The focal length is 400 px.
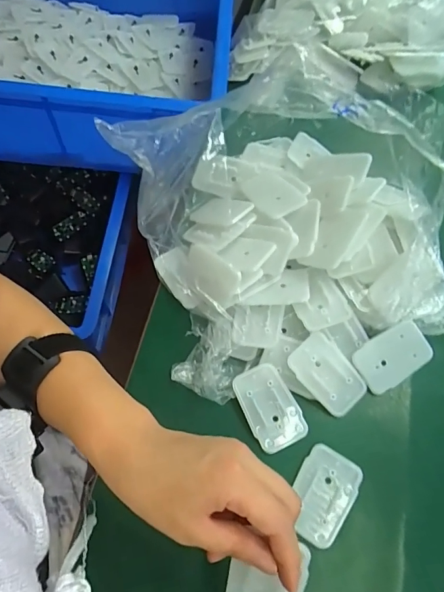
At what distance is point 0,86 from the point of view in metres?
0.47

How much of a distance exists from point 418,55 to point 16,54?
56.8cm

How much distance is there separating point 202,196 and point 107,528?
1.123ft

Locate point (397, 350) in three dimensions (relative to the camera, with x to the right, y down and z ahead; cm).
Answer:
(15.4, 5.0, 36.3)

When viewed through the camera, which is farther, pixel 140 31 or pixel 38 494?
pixel 140 31

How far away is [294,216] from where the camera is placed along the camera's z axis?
38.5 cm

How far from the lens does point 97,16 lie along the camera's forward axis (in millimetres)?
679

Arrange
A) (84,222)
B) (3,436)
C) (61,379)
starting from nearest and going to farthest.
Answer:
(3,436) → (61,379) → (84,222)

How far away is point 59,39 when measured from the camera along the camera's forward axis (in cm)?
62.9

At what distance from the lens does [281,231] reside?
0.38 m

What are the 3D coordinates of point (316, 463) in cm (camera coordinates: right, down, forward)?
(7.7, 14.0, 33.1)

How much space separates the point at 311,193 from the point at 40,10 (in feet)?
1.95

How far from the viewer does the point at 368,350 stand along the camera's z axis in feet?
1.18

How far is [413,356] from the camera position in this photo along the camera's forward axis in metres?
0.36

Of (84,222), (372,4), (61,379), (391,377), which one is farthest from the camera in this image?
(84,222)

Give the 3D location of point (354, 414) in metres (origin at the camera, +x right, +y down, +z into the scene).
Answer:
(0.113, 0.103, 0.349)

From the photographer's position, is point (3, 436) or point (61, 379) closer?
point (3, 436)

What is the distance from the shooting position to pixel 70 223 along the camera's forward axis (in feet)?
2.13

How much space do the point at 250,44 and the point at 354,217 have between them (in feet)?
0.94

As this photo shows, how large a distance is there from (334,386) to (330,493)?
0.282ft

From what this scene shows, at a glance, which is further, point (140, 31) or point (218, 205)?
point (140, 31)

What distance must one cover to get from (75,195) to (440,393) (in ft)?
1.99

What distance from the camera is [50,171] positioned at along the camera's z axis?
2.162 feet
